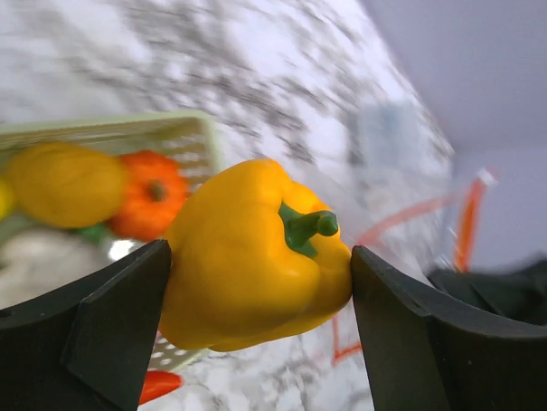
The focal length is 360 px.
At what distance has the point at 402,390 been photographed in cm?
8.5

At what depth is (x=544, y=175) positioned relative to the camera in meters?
0.860

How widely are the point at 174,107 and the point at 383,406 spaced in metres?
0.348

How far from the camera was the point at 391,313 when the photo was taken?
0.309 ft

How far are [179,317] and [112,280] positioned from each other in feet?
0.136

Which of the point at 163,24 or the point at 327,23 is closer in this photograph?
the point at 163,24

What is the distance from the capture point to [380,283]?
0.339ft

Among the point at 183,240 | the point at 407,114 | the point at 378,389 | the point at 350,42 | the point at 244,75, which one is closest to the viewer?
the point at 378,389

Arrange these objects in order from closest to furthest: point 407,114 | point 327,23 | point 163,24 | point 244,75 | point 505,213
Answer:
point 163,24 → point 244,75 → point 327,23 → point 407,114 → point 505,213

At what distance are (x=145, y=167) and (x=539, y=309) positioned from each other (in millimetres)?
349

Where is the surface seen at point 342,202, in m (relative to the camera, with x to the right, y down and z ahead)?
(0.117, -0.005, 0.605)

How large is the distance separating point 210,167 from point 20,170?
14.0cm

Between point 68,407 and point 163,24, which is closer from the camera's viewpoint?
point 68,407

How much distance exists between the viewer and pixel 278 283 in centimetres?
10.9

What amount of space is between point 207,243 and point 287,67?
434mm

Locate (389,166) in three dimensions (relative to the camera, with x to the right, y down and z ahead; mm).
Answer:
(219, -74, 671)

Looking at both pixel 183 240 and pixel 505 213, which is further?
pixel 505 213

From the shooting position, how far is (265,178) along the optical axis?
13.0 centimetres

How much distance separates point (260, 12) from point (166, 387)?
44.1cm

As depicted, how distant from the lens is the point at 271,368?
0.491m

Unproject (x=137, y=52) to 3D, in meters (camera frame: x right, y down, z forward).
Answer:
(-0.133, -0.150, 0.345)

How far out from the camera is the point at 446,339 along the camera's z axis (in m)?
0.064

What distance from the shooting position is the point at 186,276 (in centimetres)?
12.5
